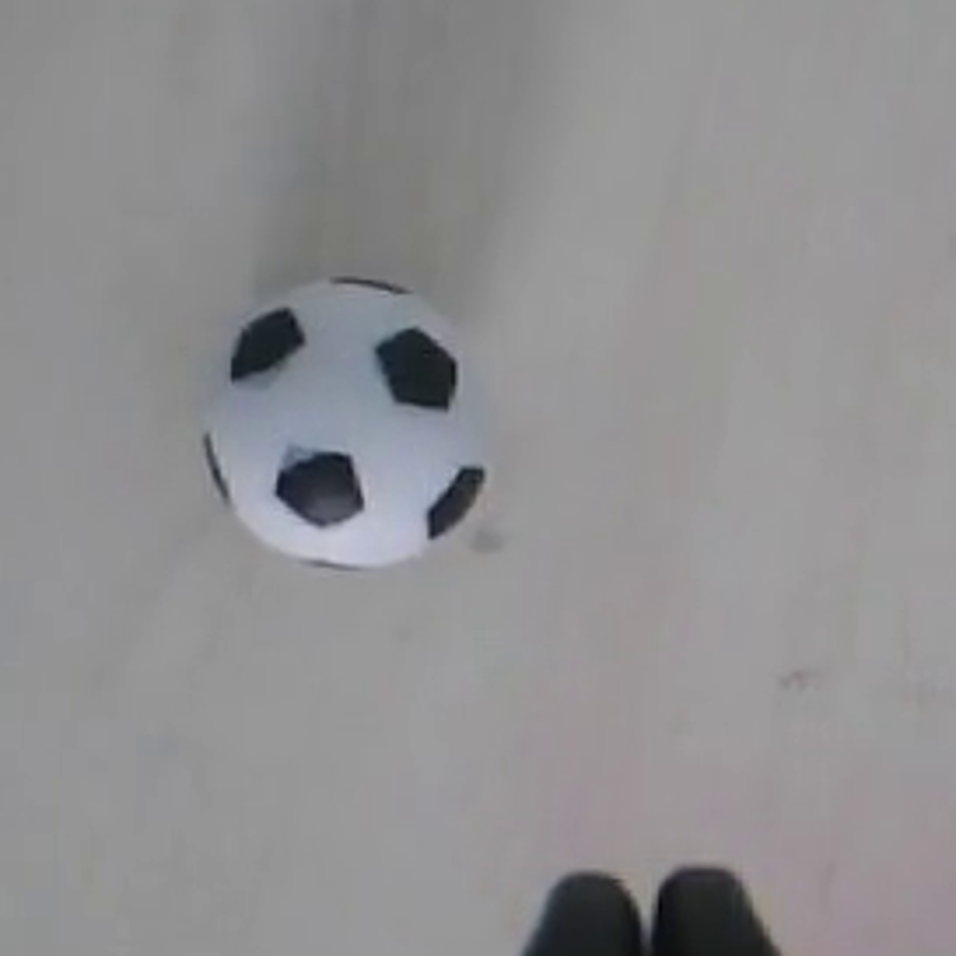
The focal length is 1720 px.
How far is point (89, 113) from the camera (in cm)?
21.6
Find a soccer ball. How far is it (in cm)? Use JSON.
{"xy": [344, 435], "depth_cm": 19.3}
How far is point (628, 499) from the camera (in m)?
0.241
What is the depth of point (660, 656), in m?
0.245
